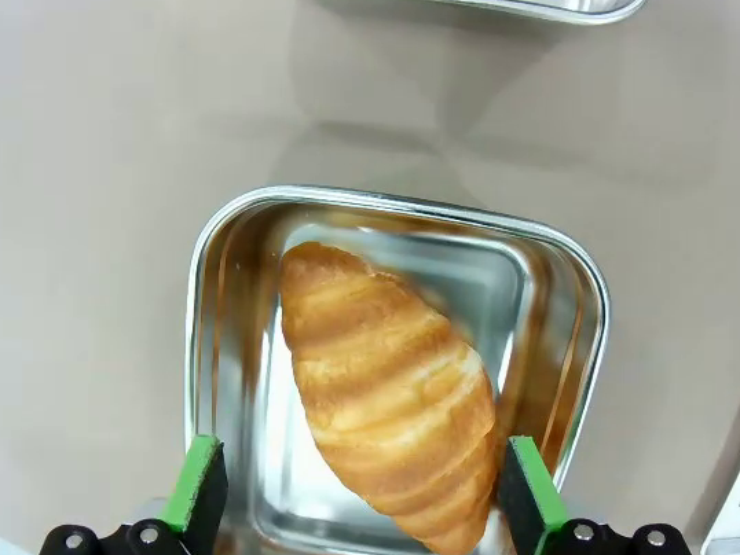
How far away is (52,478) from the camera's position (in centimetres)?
24.9

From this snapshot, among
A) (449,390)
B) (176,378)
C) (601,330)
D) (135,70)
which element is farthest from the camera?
(176,378)

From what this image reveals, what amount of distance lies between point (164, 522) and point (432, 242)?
0.133 metres

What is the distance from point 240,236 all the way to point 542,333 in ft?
0.371

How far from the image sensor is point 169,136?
0.624 ft

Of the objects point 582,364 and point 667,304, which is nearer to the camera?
point 582,364

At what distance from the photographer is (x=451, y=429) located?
0.157 meters

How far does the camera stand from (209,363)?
6.51 inches

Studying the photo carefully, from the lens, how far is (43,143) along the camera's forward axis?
19.6 centimetres

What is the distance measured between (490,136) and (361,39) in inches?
2.41

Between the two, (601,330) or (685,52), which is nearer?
(601,330)

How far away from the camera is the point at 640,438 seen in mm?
205

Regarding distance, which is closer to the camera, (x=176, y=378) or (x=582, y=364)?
(x=582, y=364)

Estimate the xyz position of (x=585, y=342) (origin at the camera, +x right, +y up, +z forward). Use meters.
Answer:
(0.066, -0.020, 0.143)

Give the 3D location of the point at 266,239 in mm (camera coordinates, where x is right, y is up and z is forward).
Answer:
(-39, 14, 186)

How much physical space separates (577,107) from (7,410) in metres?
0.339

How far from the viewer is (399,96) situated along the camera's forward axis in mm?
179

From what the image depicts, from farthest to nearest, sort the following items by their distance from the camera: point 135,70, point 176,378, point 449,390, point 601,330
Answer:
1. point 176,378
2. point 135,70
3. point 449,390
4. point 601,330

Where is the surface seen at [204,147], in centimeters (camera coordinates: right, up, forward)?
(-6.7, 5.3, 19.0)

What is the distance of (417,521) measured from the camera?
0.167 meters

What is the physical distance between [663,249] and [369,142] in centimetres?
12.8

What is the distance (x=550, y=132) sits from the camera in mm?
176

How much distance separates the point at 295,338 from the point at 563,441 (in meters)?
0.096
